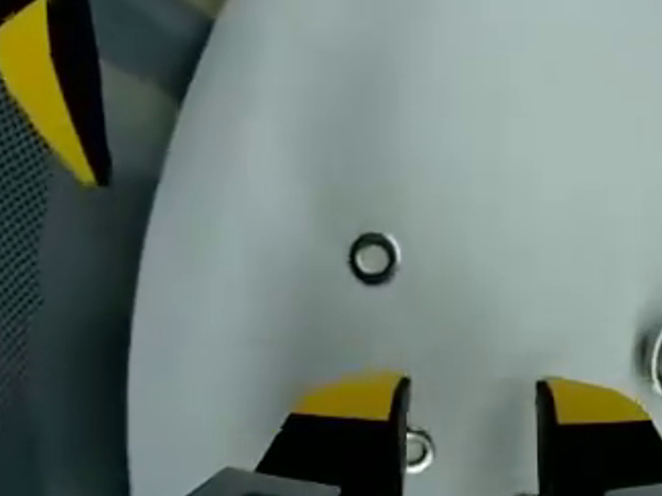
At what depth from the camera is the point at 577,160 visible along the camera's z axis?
145mm

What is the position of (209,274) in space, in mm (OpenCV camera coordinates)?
(-52, 12, 180)

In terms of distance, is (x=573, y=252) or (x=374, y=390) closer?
(x=374, y=390)

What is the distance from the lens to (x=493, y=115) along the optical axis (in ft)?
0.511

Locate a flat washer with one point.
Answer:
(415, 452)

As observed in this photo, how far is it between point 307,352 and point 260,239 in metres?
0.048

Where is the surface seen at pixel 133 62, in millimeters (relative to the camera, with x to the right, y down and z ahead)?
(-105, -86, 189)

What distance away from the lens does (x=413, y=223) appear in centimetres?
16.0

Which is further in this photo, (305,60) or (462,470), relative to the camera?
(305,60)

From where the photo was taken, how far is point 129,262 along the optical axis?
20.5 centimetres

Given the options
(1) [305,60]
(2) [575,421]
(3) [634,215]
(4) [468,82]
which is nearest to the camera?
(2) [575,421]

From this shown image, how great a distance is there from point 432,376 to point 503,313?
0.116 ft

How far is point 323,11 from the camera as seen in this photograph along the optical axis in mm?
182

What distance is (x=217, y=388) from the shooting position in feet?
0.571

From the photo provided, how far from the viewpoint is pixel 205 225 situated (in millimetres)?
183

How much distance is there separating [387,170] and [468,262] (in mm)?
47

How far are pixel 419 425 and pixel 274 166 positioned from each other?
0.381 ft

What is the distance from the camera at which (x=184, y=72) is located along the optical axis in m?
0.205
